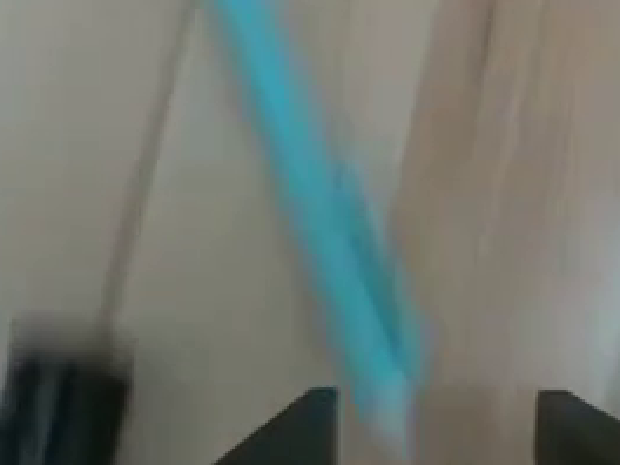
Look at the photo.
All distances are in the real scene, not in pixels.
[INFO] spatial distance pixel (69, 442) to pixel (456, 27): 9.9 cm.
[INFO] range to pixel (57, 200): 14.2 cm.
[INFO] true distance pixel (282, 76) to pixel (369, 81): 1.6 cm.
